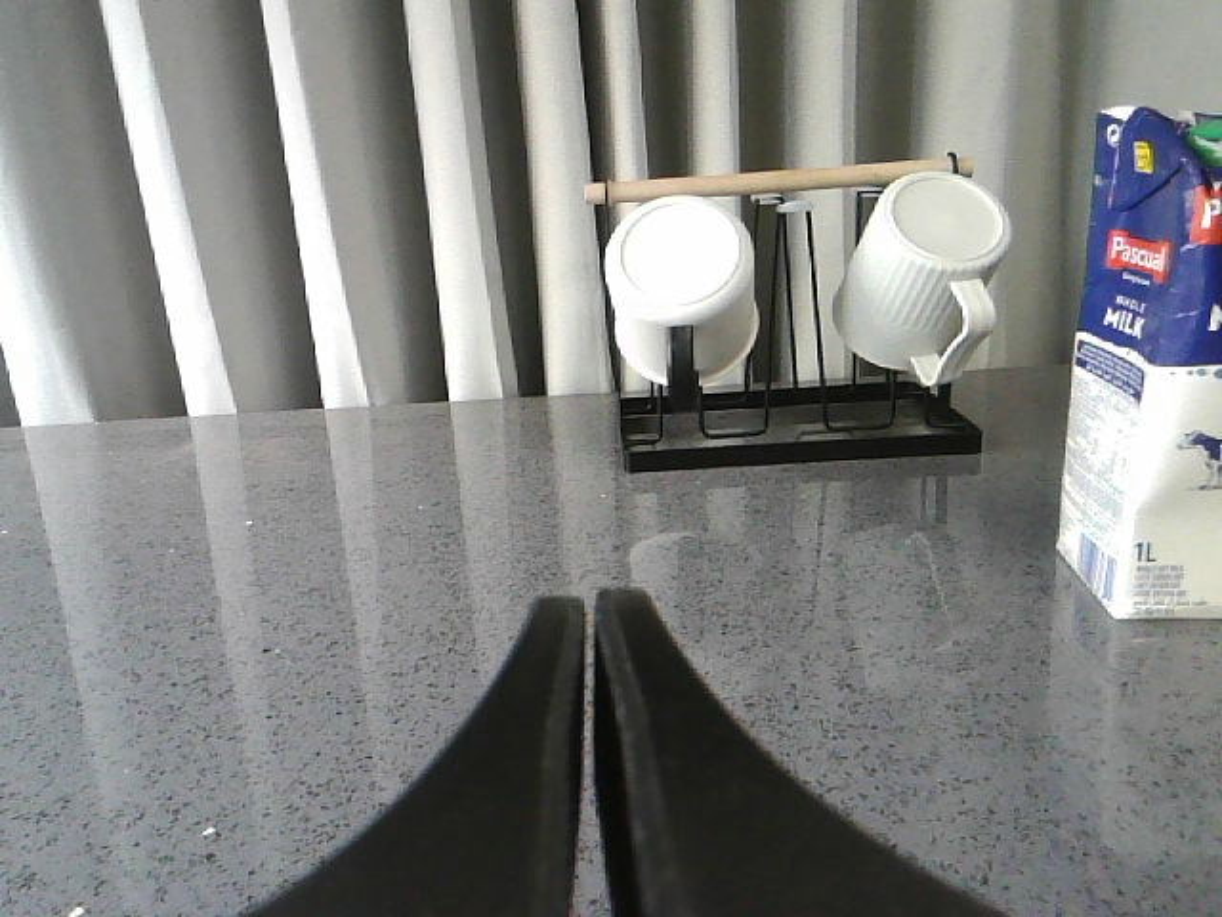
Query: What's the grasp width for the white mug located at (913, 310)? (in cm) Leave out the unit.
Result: 8.4
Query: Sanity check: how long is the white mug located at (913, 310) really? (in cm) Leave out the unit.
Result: 12.0
